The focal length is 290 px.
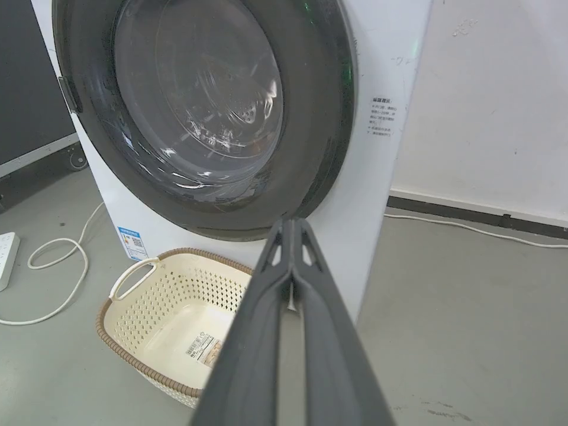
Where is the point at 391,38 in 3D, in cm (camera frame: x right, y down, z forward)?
(11.8, -19.1, 31.1)

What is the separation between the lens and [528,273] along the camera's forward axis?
2.516 ft

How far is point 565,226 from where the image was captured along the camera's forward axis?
32.99 inches

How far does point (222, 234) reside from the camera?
53.0cm

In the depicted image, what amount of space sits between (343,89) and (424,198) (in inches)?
30.04

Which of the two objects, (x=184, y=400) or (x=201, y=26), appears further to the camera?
(x=184, y=400)

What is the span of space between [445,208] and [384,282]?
38.1 cm

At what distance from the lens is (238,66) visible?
41.8cm

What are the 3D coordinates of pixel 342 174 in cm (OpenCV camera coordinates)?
(8.5, -5.7, 42.1)

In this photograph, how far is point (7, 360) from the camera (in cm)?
58.4

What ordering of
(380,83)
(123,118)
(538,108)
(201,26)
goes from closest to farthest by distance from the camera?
(380,83), (201,26), (123,118), (538,108)

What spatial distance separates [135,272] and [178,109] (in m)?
0.491

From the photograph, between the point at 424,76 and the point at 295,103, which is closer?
the point at 295,103

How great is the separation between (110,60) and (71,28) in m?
0.064

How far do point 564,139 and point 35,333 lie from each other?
1398 millimetres

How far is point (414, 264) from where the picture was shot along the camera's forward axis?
808 millimetres

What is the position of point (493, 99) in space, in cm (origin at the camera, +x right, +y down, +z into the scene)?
(55.8, -30.4, 75.2)

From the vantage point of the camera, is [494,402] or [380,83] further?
[494,402]

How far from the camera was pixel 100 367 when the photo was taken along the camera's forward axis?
57.3 centimetres

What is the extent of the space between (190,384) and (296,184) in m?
0.433

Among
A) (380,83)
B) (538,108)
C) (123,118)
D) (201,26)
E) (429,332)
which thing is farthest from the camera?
(538,108)

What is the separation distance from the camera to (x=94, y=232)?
92.6 centimetres

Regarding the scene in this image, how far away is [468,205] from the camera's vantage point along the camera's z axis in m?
0.911
